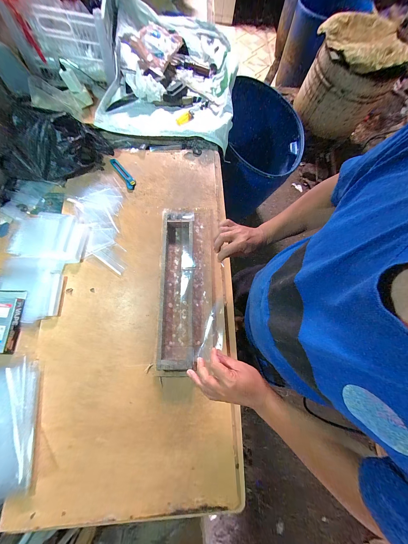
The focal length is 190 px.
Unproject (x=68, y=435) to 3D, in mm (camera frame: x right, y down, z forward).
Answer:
(-322, 390, 458)

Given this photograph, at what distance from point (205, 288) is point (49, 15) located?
2.807ft

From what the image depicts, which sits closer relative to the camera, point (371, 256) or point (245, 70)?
point (371, 256)

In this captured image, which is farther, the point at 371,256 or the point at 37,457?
the point at 37,457

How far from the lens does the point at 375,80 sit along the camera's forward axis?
3.748 ft

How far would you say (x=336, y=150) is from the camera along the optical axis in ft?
5.652

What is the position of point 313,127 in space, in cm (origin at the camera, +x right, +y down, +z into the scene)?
(84.2, -110.5, 146.6)

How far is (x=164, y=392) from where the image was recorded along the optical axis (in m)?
0.489

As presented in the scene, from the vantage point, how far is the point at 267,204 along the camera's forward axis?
5.308 ft

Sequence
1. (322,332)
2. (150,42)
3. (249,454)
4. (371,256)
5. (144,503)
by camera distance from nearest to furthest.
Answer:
(371,256) → (322,332) → (144,503) → (150,42) → (249,454)

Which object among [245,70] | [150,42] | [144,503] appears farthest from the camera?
[245,70]

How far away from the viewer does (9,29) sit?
54.5 centimetres

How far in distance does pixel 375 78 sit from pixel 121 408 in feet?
6.678

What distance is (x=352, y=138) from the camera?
187.7 cm

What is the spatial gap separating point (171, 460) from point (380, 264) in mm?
575

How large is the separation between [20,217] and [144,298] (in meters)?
0.487

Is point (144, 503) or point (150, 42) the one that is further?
point (150, 42)

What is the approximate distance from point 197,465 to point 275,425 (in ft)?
0.805

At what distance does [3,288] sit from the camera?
0.532 metres

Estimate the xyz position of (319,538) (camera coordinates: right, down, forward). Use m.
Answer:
(0.639, 1.482, 1.064)

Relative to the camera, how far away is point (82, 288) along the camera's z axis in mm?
557

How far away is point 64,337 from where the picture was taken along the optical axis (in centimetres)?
51.8

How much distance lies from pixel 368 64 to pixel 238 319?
165.7cm
